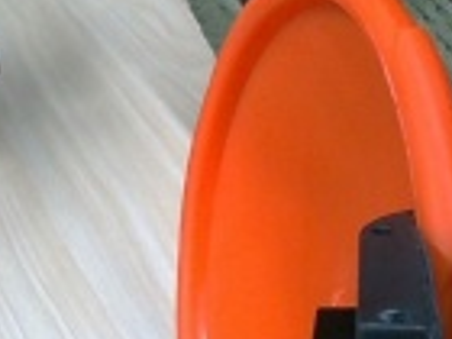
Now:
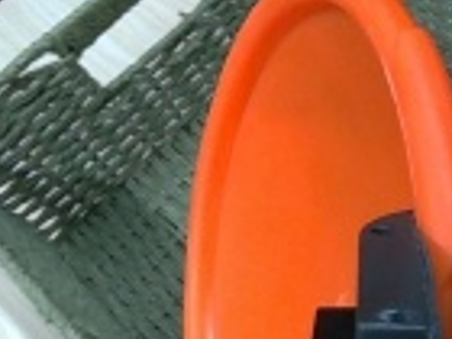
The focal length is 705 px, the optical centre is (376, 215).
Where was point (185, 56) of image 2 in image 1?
out of view
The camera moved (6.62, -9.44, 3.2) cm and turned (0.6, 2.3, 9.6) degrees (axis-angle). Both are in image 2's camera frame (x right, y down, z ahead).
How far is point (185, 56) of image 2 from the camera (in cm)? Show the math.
Same point in image 1: out of view, so can't triangulate
Depth by eye ≈ 41.4 cm
